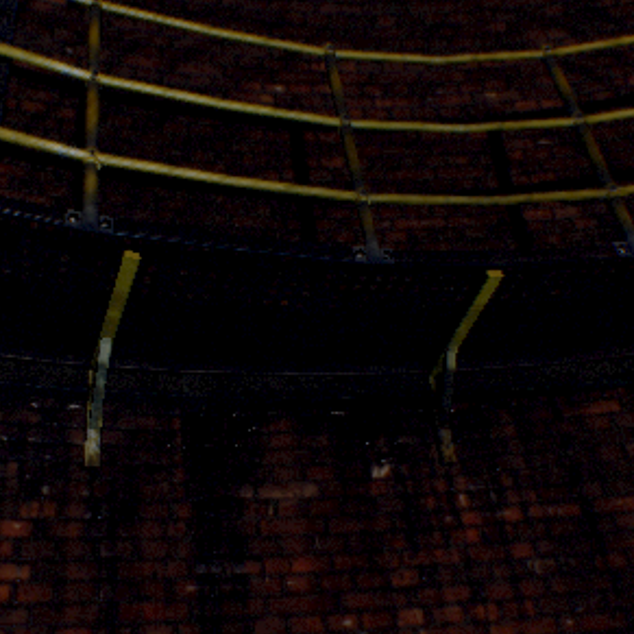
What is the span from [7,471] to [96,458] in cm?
41

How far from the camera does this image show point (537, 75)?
5.09m

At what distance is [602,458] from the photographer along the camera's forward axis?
3.93m

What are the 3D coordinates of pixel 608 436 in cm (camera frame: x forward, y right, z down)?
(399, 157, 67)

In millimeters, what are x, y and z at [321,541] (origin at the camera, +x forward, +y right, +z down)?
(3421, 2, 1121)

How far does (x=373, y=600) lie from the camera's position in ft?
10.9

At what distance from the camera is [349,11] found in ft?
16.6

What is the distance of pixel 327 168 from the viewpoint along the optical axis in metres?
4.64

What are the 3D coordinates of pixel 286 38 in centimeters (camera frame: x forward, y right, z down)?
(491, -25, -190)

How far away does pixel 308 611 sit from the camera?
10.5ft

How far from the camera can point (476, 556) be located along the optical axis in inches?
140

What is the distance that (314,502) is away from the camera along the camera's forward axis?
352 cm

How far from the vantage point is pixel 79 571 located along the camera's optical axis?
293 cm

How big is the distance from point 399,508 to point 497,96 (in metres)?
2.97
